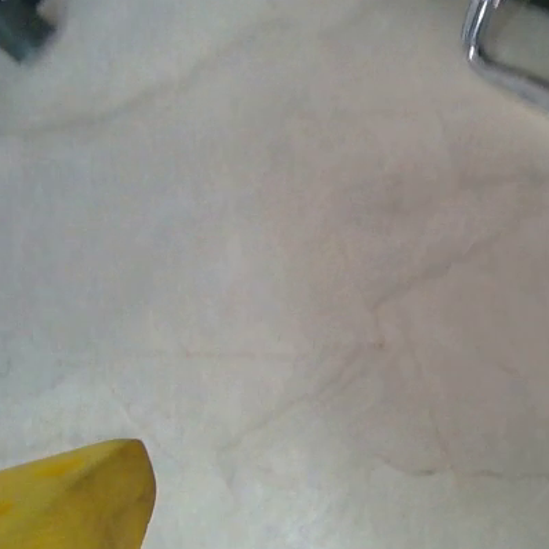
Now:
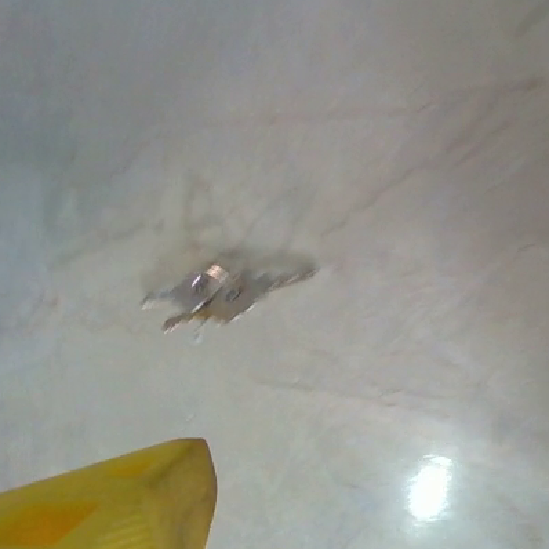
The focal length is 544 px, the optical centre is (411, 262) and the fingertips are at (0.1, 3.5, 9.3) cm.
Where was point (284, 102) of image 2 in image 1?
[199, 342]
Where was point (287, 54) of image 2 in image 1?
[205, 306]
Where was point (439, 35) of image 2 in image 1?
[317, 304]
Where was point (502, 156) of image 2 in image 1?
[359, 396]
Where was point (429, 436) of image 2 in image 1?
out of view
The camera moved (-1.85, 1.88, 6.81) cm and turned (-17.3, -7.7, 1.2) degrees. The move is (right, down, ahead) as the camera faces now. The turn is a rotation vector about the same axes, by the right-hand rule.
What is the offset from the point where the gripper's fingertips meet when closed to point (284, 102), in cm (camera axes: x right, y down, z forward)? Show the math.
Same point in image 1: (199, 342)
Lens distortion: small
Without the rotation = (199, 342) rotated by (17.3, 7.7, -1.2) degrees = (280, 180)
Disparity in y = 180 - 102 = 78 px
Pixels from centre = 180 - 262 = -82 px
Depth = (focal length * move down - pixels from centre * move ahead) / disparity = (544 * 1.88 - (-82) * 6.81) / 78 = (1022.72 - (-558.42)) / 78 = 1581.14 / 78 = 20.3 cm
Right of the camera = (x - centre x) * depth / focal length = (284 - 411) * 20.3 / 544 = -4.7 cm
Down from the camera = (y - centre y) * depth / focal length = (102 - 262) * 20.3 / 544 = -6.0 cm
Offset = (right, down, depth) - fingertips = (-4.7, -6.0, 20.3) - (0.1, 3.5, 9.3) = (-4.8, -9.5, 11.0) cm
Between the fingers? no
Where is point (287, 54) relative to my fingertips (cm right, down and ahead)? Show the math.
Same point in image 1: (205, 306)
Lens distortion: small
Without the rotation = (205, 306) rotated by (17.3, 7.7, -1.2) degrees = (281, 145)
Disparity in y = 145 - 54 = 91 px
Pixels from centre = 145 - 262 = -117 px
Depth = (focal length * move down - pixels from centre * move ahead) / disparity = (544 * 1.88 - (-117) * 6.81) / 91 = (1022.72 - (-796.77)) / 91 = 1819.49 / 91 = 20.0 cm
Right of the camera = (x - centre x) * depth / focal length = (287 - 411) * 20.0 / 544 = -4.6 cm
Down from the camera = (y - centre y) * depth / focal length = (54 - 262) * 20.0 / 544 = -7.6 cm
Offset = (right, down, depth) - fingertips = (-4.6, -7.6, 20.0) - (0.1, 3.5, 9.3) = (-4.7, -11.1, 10.7) cm
Between the fingers? no
